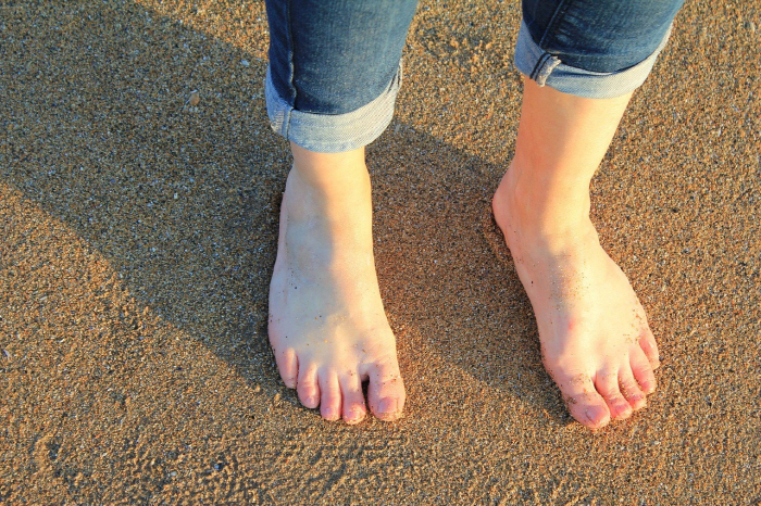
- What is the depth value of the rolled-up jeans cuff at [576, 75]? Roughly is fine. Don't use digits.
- Sixty-five centimetres
